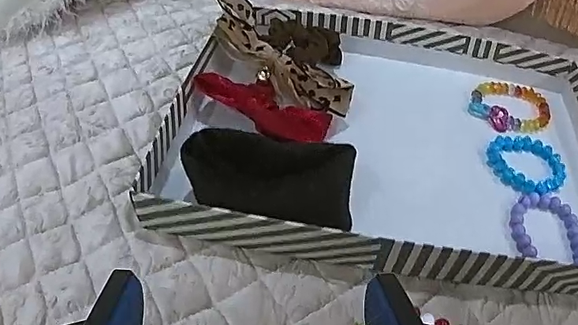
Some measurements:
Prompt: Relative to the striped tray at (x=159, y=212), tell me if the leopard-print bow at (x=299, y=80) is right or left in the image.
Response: right

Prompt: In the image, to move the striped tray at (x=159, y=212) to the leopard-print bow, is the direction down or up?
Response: up

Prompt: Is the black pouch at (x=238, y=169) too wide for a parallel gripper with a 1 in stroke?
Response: yes

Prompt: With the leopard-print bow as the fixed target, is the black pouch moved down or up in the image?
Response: up

